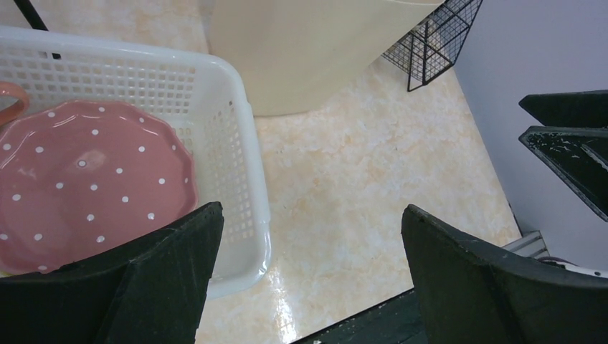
What's the distance from my viewpoint to pixel (133,223), in mm? Along the camera's viewing axis, pixel (133,223) is 329 mm out.
Please estimate how far pixel (162,322) lies from pixel (133,223). [mm] The direct distance between pixel (162,322) and pixel (133,223) works out to 279 mm.
How far does the camera sit from pixel (299,152), in mm? The estimated depth of pixel (299,152) from the camera is 504 mm.
